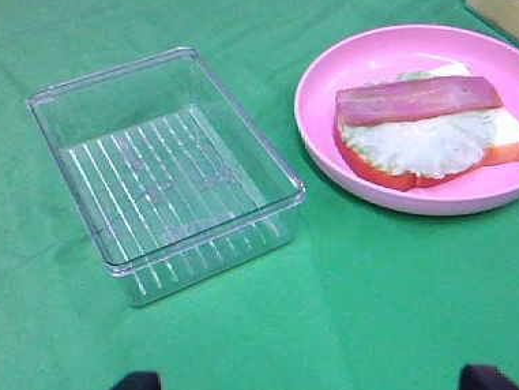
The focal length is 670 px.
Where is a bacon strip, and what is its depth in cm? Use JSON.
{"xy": [420, 98], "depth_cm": 52.0}
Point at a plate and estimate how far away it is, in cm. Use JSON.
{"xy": [380, 53], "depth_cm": 58.0}
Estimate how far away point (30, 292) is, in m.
0.44
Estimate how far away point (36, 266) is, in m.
0.45
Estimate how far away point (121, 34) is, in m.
0.63
